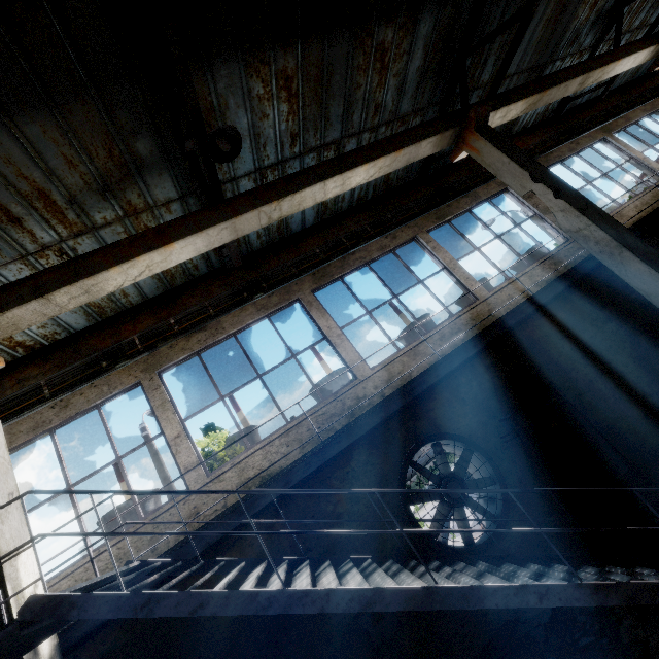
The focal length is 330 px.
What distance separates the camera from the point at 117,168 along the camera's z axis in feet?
18.3

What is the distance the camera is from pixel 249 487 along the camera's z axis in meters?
6.45

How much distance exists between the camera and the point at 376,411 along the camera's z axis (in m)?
4.88

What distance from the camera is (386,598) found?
2201mm

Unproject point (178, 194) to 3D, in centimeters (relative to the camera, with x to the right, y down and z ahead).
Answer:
(-300, -269, 654)

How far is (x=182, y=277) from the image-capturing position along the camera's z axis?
829 centimetres

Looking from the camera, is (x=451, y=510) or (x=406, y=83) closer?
(x=451, y=510)

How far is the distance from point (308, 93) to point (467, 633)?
10310 mm

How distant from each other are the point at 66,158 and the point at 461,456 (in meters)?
8.80

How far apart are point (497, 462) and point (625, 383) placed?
4069mm

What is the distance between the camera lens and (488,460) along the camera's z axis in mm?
6875

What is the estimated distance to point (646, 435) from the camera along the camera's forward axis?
7461mm

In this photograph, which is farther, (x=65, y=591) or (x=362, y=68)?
(x=362, y=68)

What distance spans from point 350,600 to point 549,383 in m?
6.96

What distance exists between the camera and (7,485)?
3.83 m

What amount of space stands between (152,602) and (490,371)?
770 centimetres

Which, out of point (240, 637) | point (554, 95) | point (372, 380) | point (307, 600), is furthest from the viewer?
point (554, 95)

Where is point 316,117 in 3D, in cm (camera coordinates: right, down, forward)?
(-27, -452, 703)

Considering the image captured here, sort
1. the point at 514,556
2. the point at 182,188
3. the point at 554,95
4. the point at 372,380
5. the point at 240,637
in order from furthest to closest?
1. the point at 554,95
2. the point at 372,380
3. the point at 182,188
4. the point at 240,637
5. the point at 514,556

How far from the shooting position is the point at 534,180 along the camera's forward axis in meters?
6.59

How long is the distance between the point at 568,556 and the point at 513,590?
1.78 meters

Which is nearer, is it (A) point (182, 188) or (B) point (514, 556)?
(B) point (514, 556)

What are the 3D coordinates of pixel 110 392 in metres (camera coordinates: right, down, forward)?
(-4.70, 1.36, 7.08)
